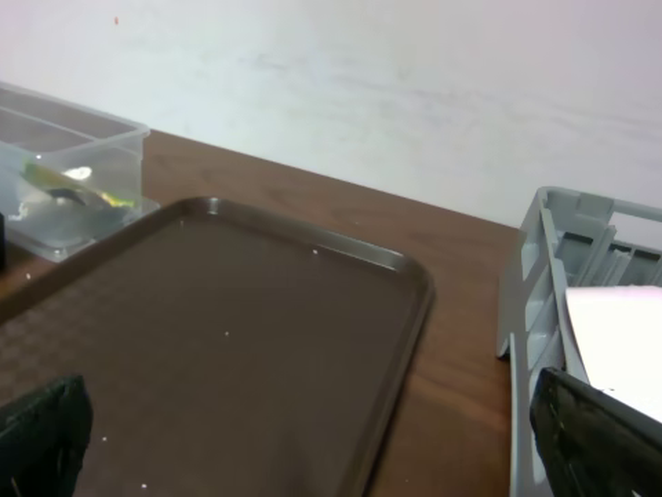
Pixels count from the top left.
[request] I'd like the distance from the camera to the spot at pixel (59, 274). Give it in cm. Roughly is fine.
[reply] About 37 cm.
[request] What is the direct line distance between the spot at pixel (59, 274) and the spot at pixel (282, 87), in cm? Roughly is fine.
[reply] Around 40 cm.
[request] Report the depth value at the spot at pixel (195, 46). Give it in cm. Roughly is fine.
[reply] It's about 66 cm away.
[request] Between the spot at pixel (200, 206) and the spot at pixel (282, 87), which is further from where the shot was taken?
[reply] The spot at pixel (282, 87) sits farther back.
